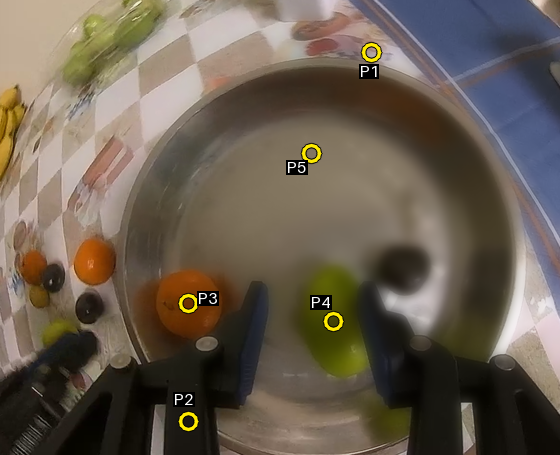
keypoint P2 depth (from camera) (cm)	5.2
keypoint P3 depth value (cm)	15.0
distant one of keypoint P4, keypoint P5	keypoint P5
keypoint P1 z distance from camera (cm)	18.2
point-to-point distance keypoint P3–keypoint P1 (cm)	21.1
